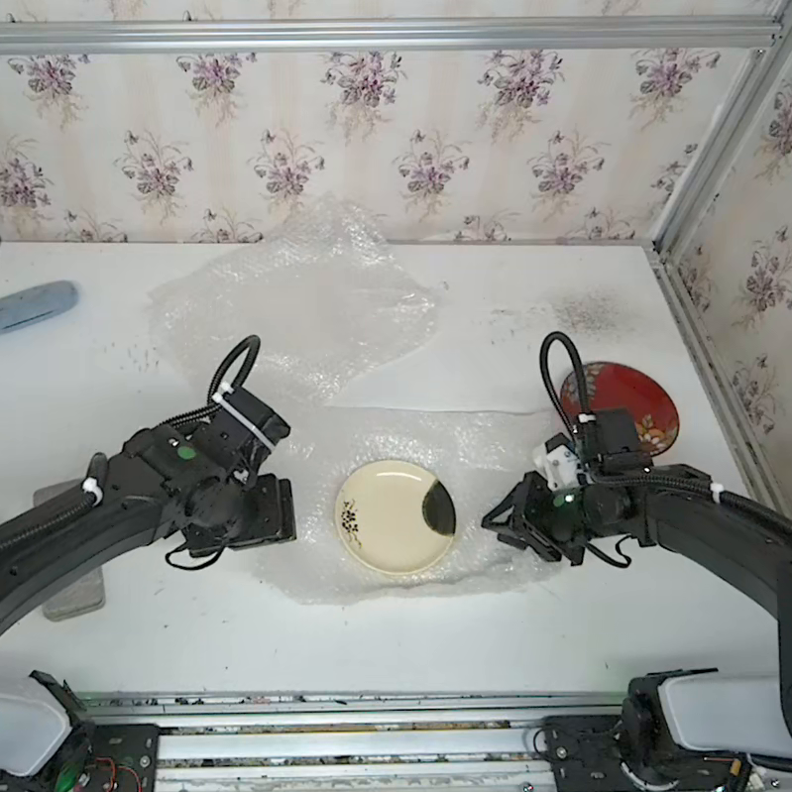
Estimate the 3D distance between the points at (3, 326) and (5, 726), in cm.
65.2
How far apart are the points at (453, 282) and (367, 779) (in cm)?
71.0
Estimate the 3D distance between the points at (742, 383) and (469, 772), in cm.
71.0
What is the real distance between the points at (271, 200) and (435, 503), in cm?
56.4
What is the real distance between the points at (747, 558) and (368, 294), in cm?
66.8
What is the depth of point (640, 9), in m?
0.972
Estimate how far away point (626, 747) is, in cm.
72.5
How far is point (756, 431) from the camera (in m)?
1.055
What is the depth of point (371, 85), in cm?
105.5
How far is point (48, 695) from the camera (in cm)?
65.2
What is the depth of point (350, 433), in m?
0.974
